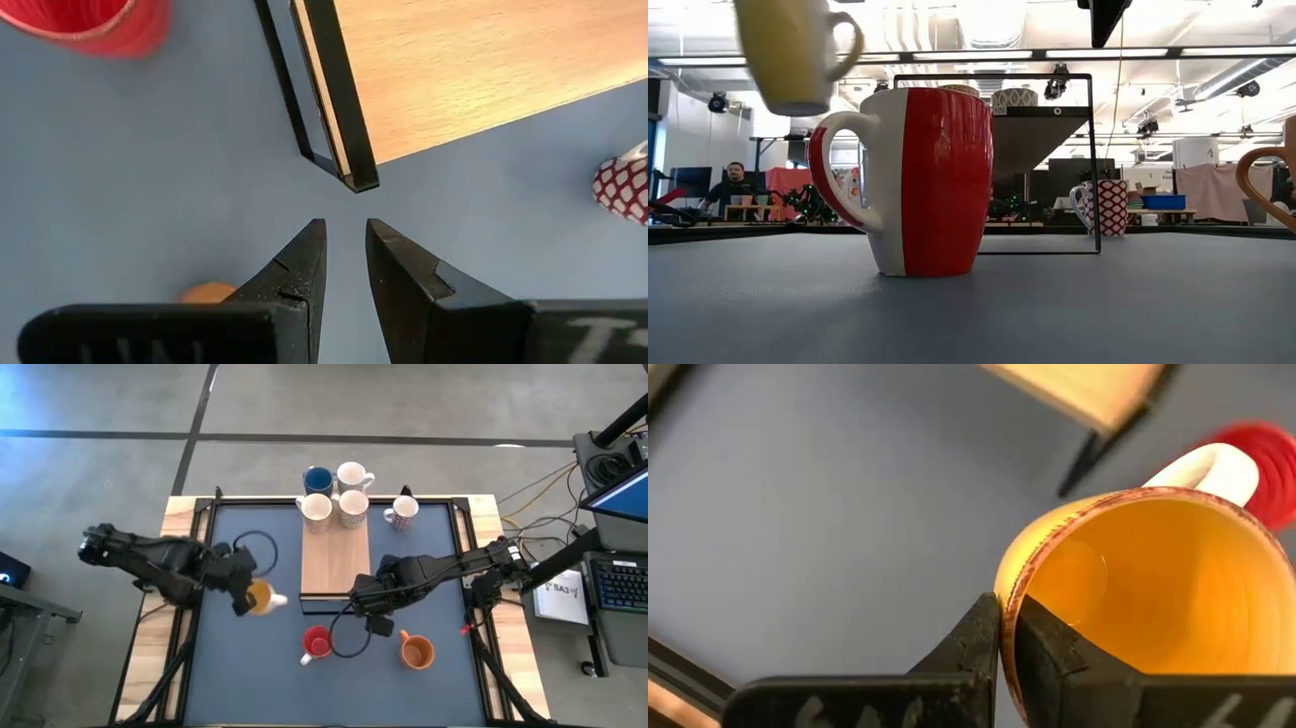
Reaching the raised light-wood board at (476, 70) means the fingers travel 6.7 cm to the right, 5.1 cm up and 8.2 cm forward.
